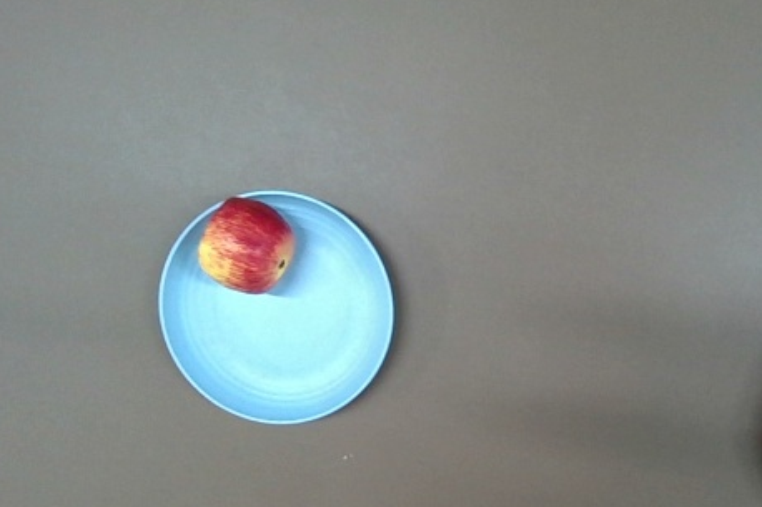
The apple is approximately 67 millimetres in width.
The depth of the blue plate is 573 millimetres.
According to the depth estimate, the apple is 494 millimetres from the camera.
